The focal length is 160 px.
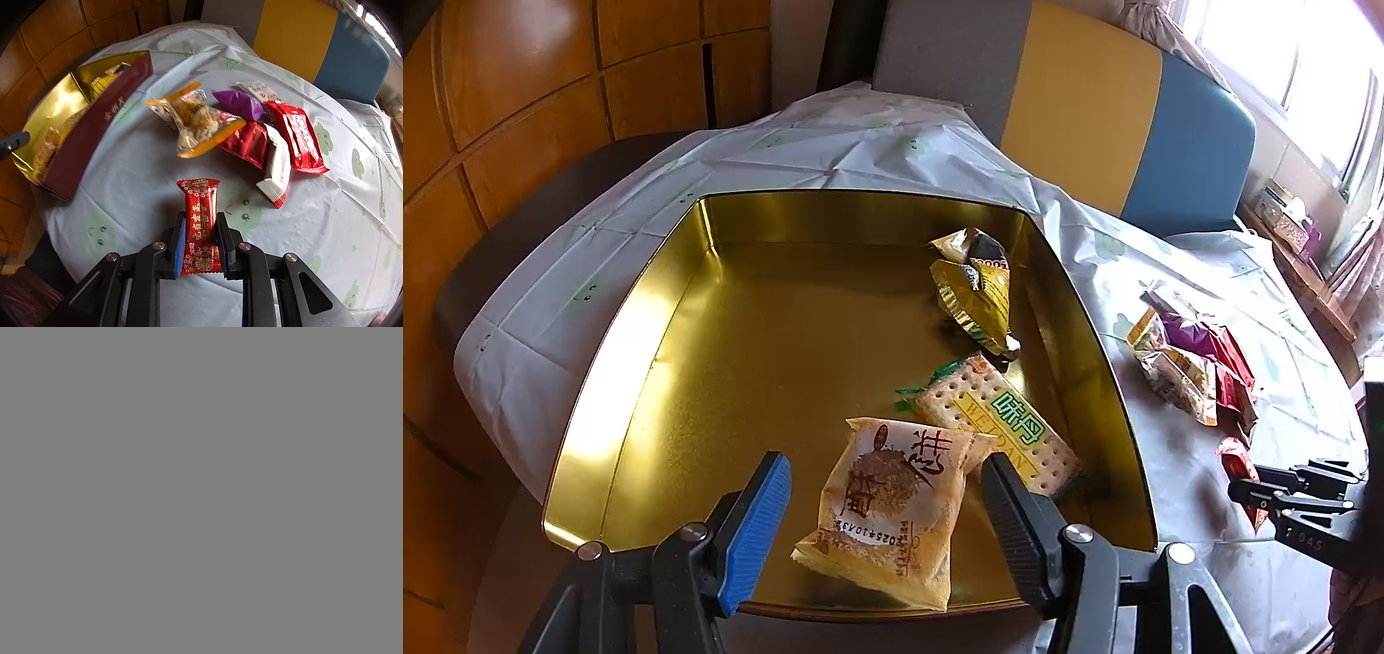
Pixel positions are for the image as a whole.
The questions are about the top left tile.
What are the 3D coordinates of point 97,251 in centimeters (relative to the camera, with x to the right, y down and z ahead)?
(-10.4, 7.7, 11.9)

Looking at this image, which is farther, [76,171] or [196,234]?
[76,171]

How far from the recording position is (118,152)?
6.57 inches

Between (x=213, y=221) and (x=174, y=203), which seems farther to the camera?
(x=174, y=203)

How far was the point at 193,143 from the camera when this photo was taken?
14.3 centimetres

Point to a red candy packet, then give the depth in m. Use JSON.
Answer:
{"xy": [201, 221], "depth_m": 0.108}

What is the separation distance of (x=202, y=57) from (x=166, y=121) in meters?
0.211

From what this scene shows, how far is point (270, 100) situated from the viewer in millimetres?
187

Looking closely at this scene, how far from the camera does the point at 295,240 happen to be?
12.9cm

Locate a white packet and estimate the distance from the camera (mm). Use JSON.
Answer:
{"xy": [277, 166], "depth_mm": 129}

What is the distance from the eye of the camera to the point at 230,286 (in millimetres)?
112

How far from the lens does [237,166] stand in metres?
0.160

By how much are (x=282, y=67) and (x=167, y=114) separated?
0.813 meters

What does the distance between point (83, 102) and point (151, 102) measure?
214 millimetres

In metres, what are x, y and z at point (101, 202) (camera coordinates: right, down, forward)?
(-0.107, 0.029, 0.140)

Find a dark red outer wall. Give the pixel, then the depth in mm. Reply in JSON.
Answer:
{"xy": [100, 126], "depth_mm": 163}

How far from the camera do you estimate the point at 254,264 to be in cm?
6.2

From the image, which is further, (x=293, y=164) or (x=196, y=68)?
(x=196, y=68)

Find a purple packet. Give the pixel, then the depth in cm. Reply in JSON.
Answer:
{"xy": [239, 104], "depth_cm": 15.9}

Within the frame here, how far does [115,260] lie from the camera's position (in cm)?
6.2

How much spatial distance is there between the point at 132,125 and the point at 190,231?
0.158 meters
